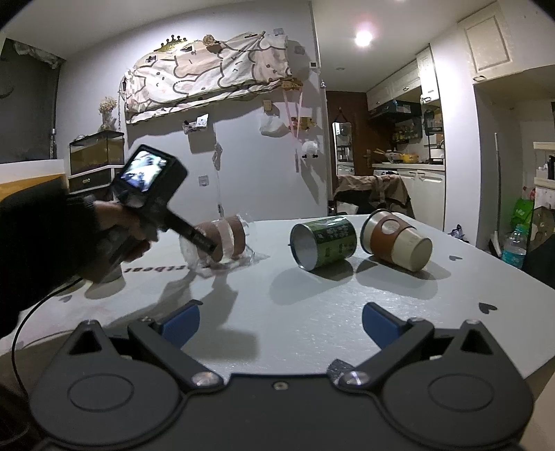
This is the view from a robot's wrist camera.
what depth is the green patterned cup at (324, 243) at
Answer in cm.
About 36.4 cm from the camera.

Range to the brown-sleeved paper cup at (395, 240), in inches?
It's roughly 13.8 in from the lens.

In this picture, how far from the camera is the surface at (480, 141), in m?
Close to 1.198 m.

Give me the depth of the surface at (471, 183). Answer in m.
Its depth is about 1.371 m.

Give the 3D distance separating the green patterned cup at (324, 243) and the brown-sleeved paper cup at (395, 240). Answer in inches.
It comes to 4.2 in.

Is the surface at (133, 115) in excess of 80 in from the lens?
Nope.

